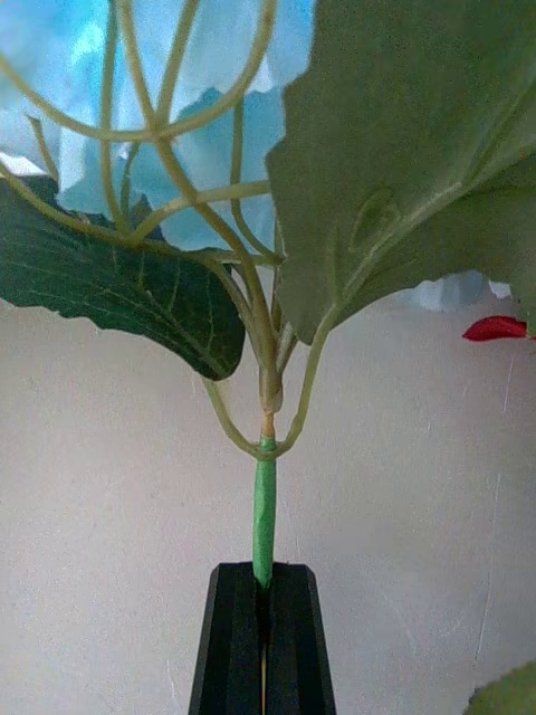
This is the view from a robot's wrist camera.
Which of these two is further from the camera: the point at x=437, y=628, the point at x=312, y=685? Answer in JSON.
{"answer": "point at x=437, y=628"}
I want to know how far the point at x=344, y=358 is from the camera. Report lengths in inches. Answer in JSON.
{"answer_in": 4.9}
How far is the point at x=114, y=679 from where the picture was taken? Report lengths in inches. Answer in JSON.
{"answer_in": 4.7}
Checking: how far is the point at x=447, y=669 from my camera right now? Report lengths in inches. Answer in JSON.
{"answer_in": 4.5}
